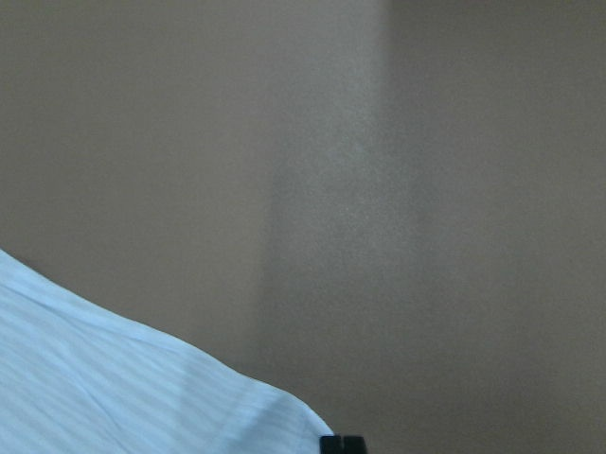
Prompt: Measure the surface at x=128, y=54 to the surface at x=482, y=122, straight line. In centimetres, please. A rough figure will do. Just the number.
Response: 20

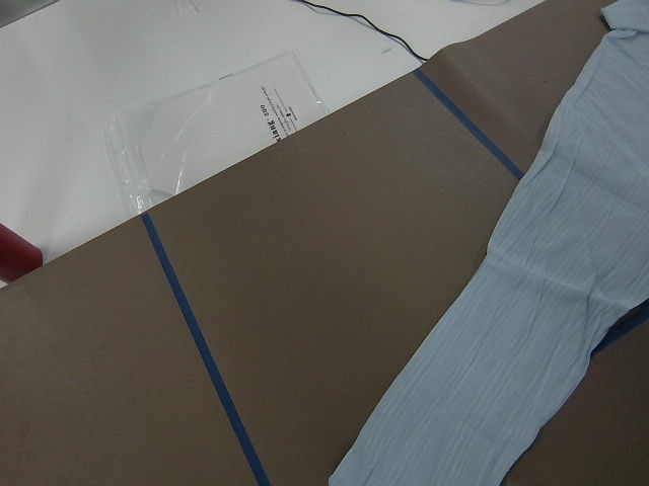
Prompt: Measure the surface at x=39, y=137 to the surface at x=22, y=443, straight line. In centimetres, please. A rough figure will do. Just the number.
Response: 54

